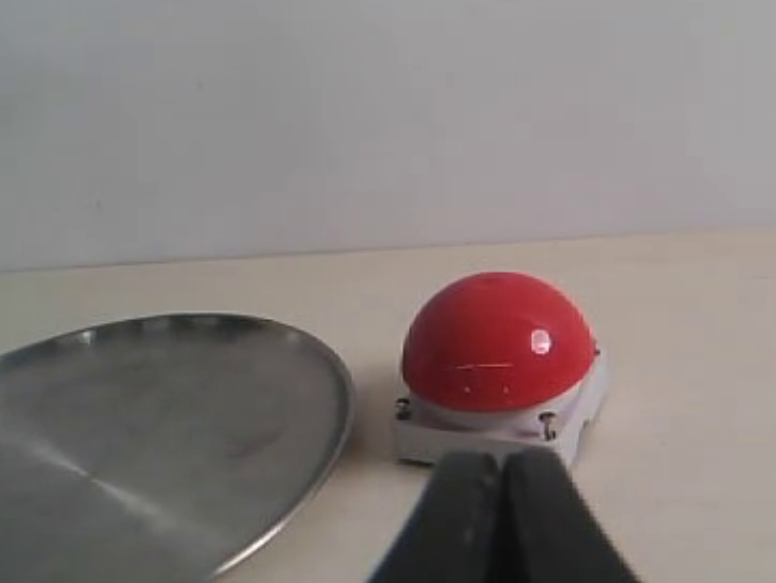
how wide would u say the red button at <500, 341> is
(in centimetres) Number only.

8.7

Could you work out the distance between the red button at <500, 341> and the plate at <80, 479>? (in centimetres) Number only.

21.5

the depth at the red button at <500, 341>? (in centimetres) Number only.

46.5

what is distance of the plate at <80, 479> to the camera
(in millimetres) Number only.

506

